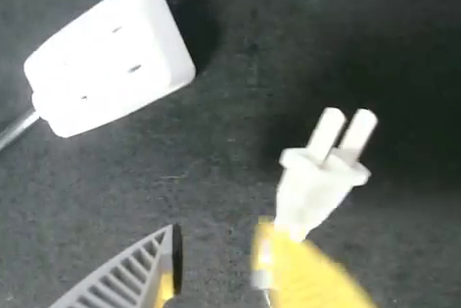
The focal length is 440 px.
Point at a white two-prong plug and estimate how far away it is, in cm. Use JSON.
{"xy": [324, 178], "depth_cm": 12.9}
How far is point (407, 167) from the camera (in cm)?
13.0
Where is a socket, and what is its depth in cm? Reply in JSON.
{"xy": [109, 61], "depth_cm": 13.9}
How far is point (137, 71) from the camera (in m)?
0.14
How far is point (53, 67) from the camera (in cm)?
14.8
